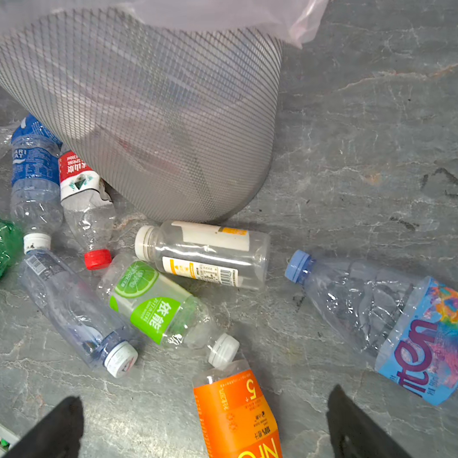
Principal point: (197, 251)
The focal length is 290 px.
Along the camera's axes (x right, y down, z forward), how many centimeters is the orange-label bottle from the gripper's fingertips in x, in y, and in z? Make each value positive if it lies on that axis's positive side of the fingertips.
(3.0, 9.2, 15.2)
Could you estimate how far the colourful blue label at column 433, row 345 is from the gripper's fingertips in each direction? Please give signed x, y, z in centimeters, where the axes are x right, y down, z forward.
(18.9, 2.5, 14.4)
